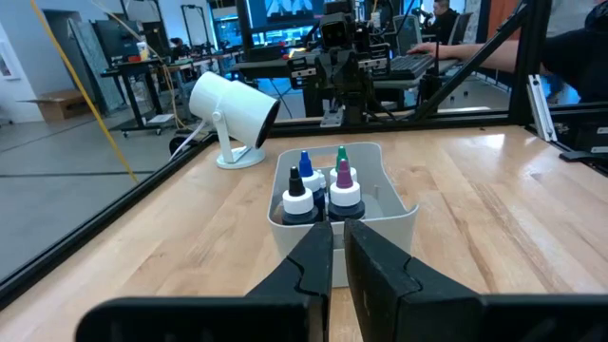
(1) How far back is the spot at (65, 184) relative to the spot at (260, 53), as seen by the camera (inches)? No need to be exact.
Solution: 59 inches behind.
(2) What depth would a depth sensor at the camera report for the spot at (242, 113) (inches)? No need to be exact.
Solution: Estimated at 23 inches.
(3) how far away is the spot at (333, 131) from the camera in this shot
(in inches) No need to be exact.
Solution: I'd say 31 inches.
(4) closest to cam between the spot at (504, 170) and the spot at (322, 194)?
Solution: That would be the spot at (322, 194).
